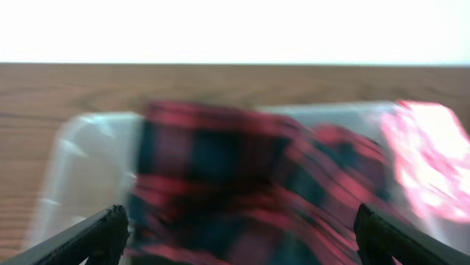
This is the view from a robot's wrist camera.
For alignment with the pink garment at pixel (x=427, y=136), the direction of travel is right.
The axial distance from the jaws to the pink garment is 0.283 metres.
